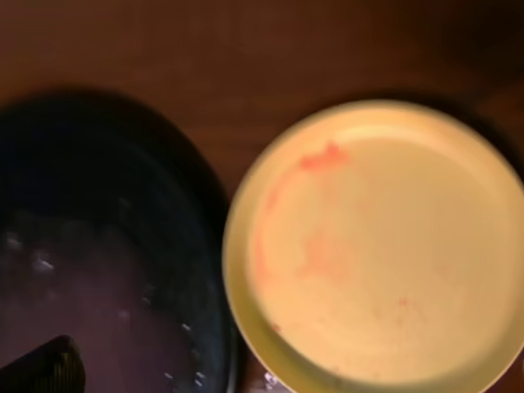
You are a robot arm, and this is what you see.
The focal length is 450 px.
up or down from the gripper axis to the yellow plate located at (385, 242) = down
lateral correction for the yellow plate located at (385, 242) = right
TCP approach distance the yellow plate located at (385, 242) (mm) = 173
